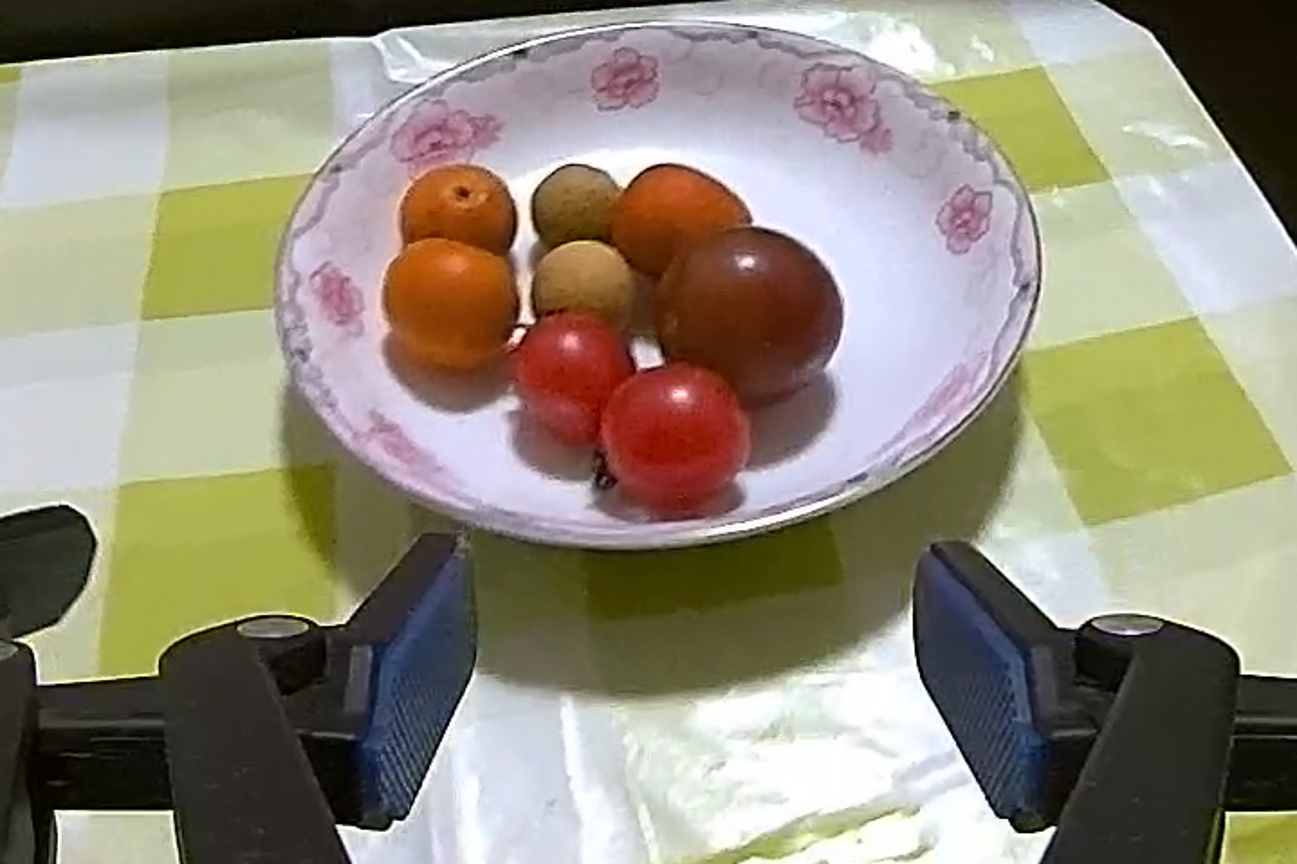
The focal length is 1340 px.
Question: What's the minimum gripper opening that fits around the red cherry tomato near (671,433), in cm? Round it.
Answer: Maybe 3 centimeters.

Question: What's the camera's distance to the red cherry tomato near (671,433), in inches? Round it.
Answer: Maybe 11 inches.

